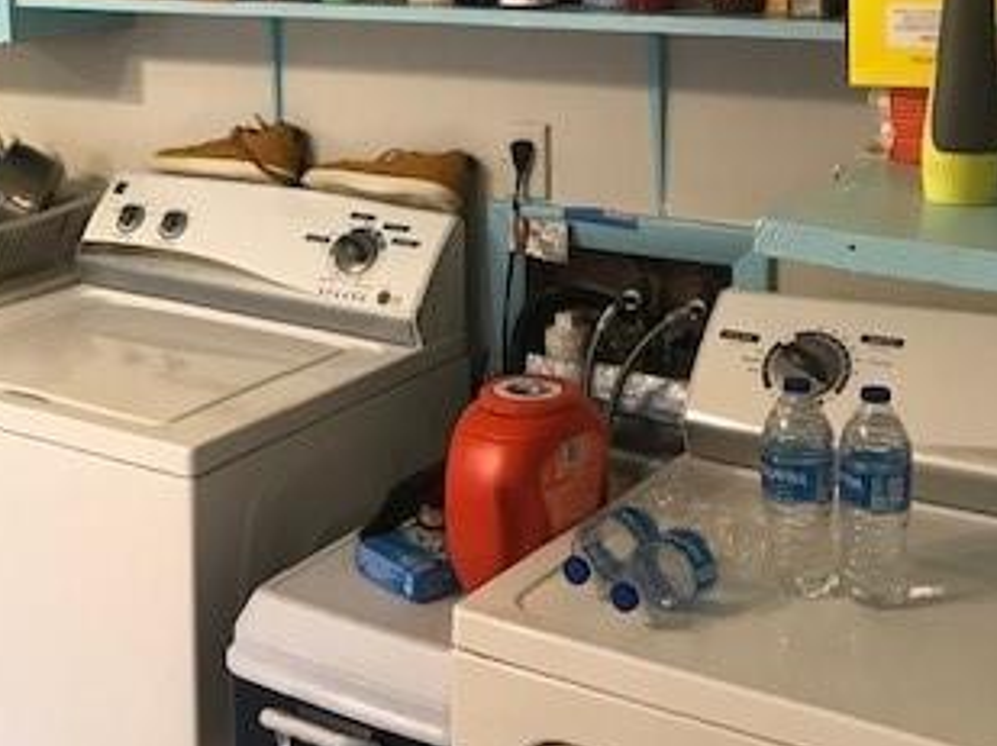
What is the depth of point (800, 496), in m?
1.812
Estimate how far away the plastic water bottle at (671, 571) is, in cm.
176.6
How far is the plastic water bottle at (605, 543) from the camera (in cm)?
183.0
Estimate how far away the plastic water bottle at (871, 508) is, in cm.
177.1
